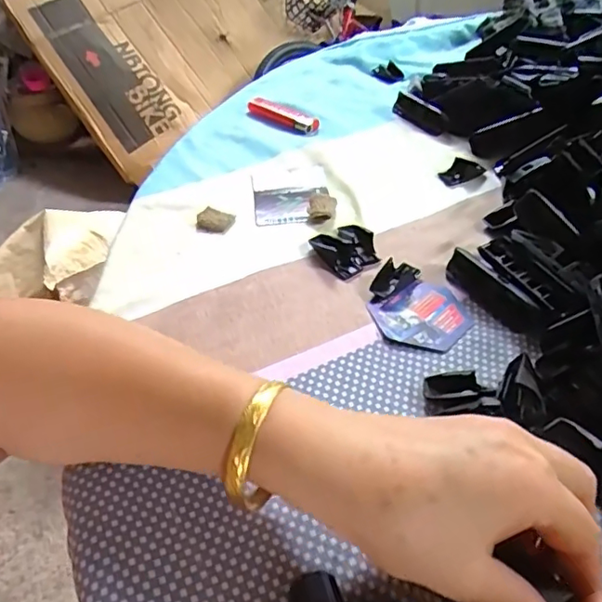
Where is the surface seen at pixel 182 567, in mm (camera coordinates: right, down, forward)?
(-52, 116, 245)

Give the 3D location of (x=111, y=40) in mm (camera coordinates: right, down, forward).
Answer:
(-688, -945, 2004)

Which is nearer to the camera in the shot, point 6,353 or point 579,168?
point 6,353

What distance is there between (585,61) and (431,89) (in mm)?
140

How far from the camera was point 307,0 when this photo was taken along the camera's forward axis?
2101 mm

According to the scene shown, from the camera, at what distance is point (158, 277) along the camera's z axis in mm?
390

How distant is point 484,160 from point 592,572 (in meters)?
0.370

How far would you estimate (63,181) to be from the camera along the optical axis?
8.150ft

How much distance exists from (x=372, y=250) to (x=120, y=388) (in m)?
0.221

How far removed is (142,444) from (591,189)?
34.4 centimetres

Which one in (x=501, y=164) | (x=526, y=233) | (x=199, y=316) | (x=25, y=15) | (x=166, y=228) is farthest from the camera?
(x=25, y=15)

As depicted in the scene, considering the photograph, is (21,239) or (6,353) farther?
(21,239)

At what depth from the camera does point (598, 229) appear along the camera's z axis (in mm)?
367

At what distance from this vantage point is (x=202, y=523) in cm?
26.1

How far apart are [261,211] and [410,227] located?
0.116m

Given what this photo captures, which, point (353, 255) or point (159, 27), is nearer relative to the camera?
point (353, 255)

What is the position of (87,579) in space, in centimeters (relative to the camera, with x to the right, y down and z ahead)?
(-9.2, 12.0, 24.2)

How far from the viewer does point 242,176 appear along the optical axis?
0.483 meters

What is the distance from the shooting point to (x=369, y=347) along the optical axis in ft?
1.120

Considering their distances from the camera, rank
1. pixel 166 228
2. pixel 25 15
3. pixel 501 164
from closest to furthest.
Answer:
pixel 166 228
pixel 501 164
pixel 25 15

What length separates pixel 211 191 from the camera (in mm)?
460

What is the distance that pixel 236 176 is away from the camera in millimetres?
485

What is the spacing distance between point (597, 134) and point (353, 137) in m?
0.210
